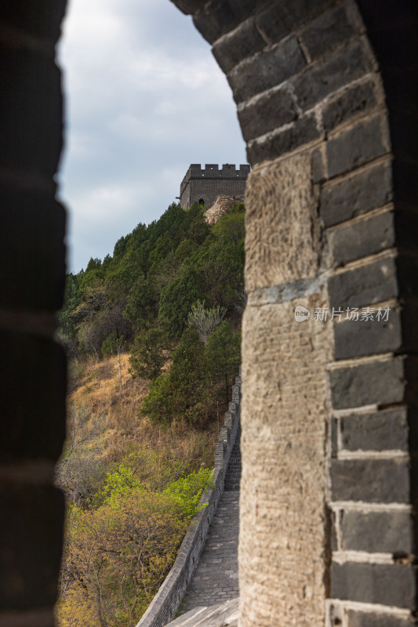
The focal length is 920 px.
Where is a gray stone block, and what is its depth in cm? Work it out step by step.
Position in the image: (375, 584)
Endpoints: (331, 579), (416, 588)
Span in the image = sqrt((416 - 331)^2 + (588 - 579)^2) = 85 px
Physical span: about 29.0 cm
Distance from the camera = focal length * physical span / span in the image = 920 * 29.0 / 85 = 313.9 cm
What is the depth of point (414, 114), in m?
3.210
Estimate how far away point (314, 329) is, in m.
3.230
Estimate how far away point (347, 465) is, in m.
3.174
